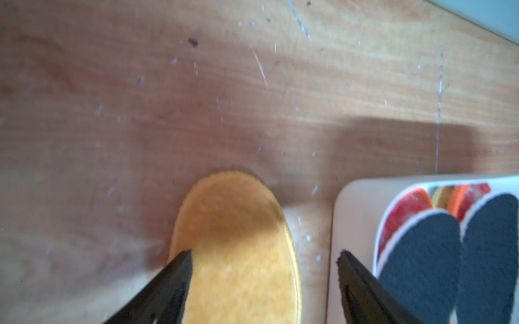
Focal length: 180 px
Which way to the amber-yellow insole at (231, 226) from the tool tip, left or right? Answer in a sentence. The answer is left.
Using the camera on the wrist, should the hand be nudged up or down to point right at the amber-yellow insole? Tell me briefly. Needs to go up.
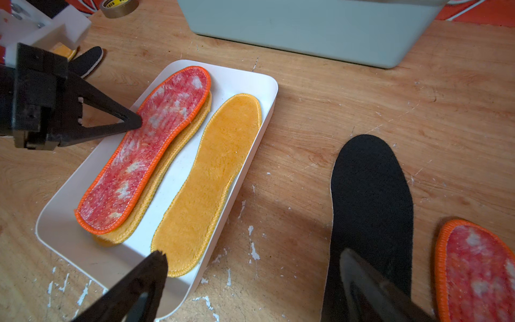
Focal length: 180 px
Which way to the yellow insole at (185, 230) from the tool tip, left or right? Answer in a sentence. The answer is left.
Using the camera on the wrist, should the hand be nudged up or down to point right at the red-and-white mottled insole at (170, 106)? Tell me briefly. Needs to go up.
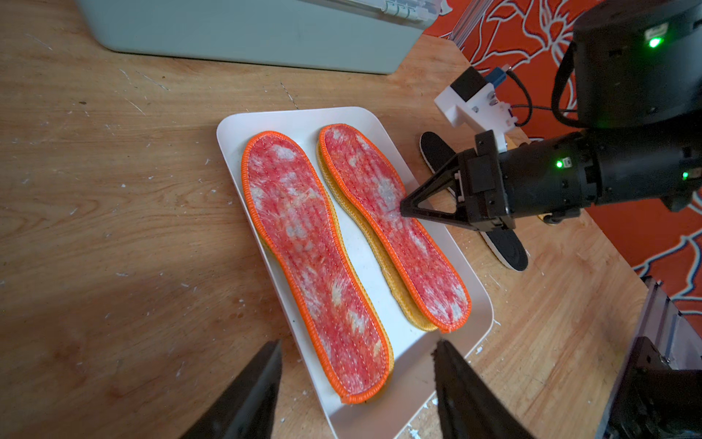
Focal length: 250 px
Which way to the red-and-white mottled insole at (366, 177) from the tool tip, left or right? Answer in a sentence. The answer is right.
